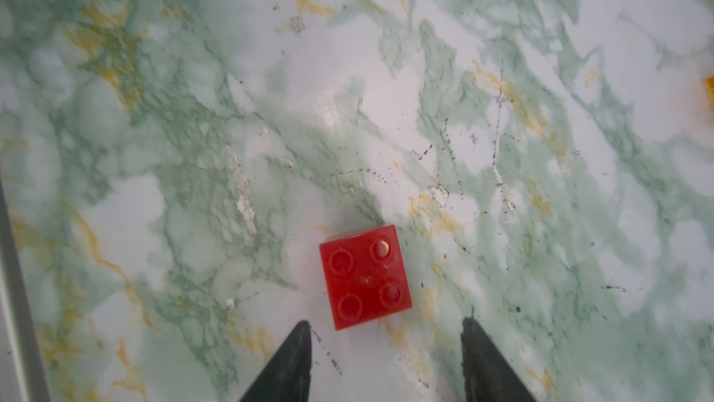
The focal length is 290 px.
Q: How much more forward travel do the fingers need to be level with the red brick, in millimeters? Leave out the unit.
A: 26
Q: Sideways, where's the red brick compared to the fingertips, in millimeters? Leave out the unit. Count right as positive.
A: -11
